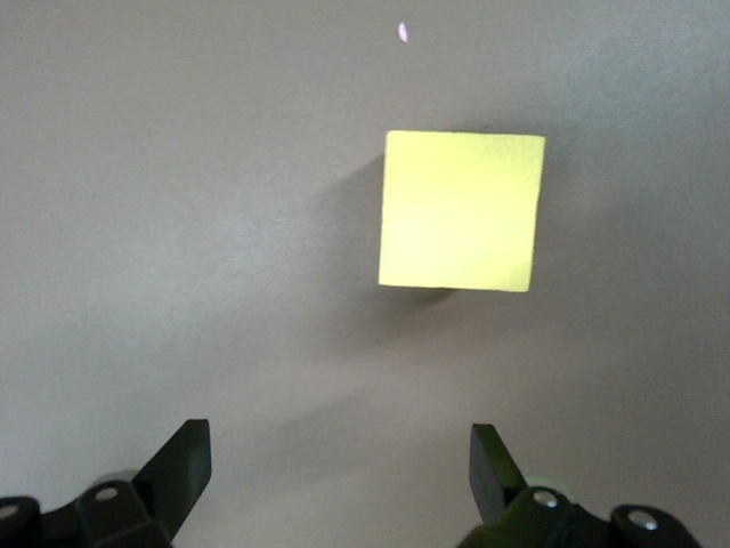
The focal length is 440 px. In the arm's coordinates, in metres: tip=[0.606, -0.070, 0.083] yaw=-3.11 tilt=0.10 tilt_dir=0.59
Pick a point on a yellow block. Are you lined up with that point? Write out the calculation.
Yellow block: pixel (460, 191)
Where the gripper would land: (363, 366)
Offset right in the picture ≈ 0.046 m
Offset up in the picture ≈ 0.094 m
Picture right, in the arm's axes = (cos(yaw), sin(yaw)) = (cos(-3.11), sin(-3.11)) = (-1.000, -0.032)
Picture up, in the arm's axes = (-sin(yaw), cos(yaw)) = (0.032, -1.000)
Move = offset right × picture right + offset up × picture up = 0.046 × (-1.000, -0.032) + 0.094 × (0.032, -1.000) = (-0.043, -0.095) m
New position = tip + move = (0.606, -0.070) + (-0.043, -0.095) = (0.563, -0.165) m
Distance to move = √((-0.043)² + (-0.095)²) = 0.104 m
Lined up (within 0.02 m)? 0.104 ≥ 0.02, so no
